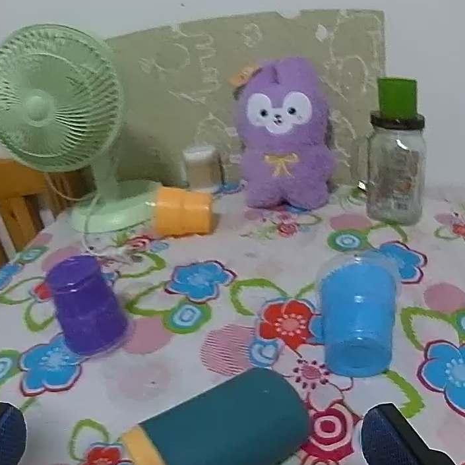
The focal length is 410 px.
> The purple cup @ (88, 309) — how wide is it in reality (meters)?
0.059 meters
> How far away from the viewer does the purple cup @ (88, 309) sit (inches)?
13.9 inches
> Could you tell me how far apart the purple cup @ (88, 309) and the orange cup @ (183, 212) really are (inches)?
8.6 inches
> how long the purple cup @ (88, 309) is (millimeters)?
95 millimeters
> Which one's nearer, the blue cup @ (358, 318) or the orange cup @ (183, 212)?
The blue cup
